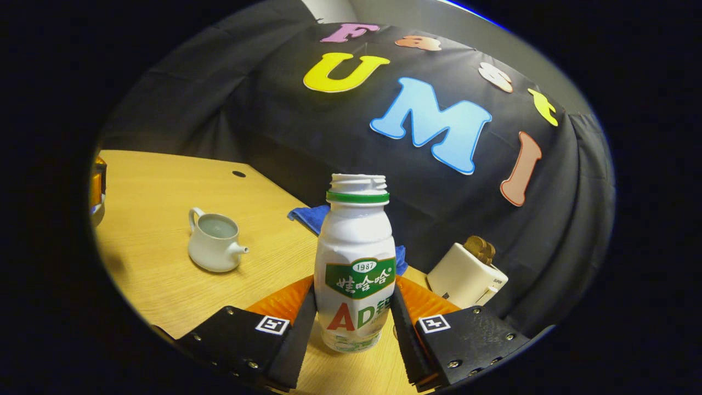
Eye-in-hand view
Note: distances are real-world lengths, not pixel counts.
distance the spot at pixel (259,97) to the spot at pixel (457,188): 0.940 m
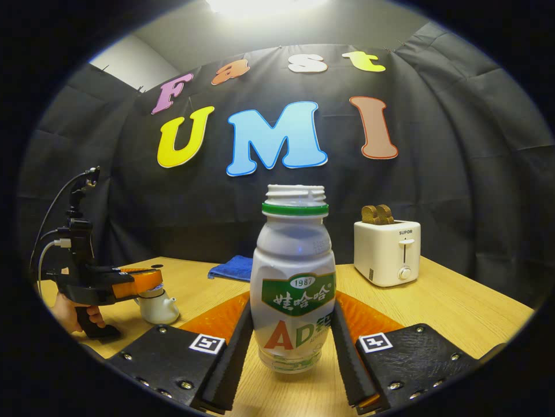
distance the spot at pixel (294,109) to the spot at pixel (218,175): 0.400 m
